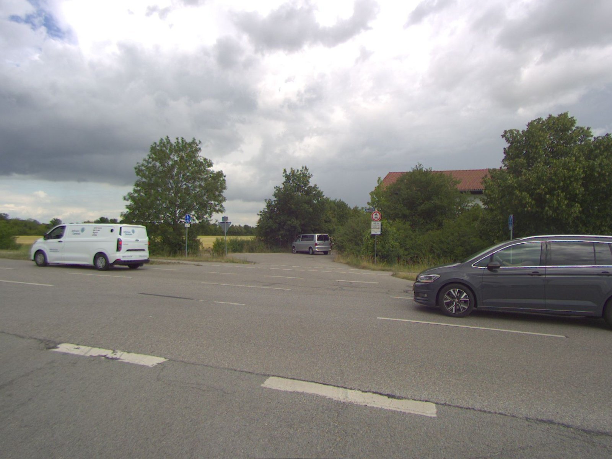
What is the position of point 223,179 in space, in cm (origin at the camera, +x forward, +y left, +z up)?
(3038, 671, 392)

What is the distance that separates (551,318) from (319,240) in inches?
1128

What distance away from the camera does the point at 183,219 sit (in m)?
25.0

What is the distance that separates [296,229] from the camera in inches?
1706

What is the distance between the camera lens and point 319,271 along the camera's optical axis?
1706 centimetres

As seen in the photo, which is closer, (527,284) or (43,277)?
(527,284)

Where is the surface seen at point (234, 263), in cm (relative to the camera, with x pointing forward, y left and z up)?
(2020, 385, -176)

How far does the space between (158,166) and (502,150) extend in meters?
22.9

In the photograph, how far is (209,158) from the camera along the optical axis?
28060 mm

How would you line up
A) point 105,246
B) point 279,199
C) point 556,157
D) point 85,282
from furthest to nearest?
point 279,199 > point 556,157 > point 105,246 > point 85,282

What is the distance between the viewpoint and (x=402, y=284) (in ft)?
42.0

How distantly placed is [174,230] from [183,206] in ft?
6.00

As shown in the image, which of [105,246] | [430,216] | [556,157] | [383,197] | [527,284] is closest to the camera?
[527,284]

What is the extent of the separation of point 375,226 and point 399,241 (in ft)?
12.0

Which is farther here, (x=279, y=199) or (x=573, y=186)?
(x=279, y=199)

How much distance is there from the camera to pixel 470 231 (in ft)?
81.9

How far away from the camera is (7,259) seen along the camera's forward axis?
1800 cm

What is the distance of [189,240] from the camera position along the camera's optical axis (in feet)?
87.8

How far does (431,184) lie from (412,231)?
4.48m

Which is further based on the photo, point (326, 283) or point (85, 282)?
point (326, 283)

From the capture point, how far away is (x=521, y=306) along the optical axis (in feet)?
23.7

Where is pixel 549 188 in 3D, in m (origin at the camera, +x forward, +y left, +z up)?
(18.81, -11.93, 1.94)

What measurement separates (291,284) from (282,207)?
32.9 metres
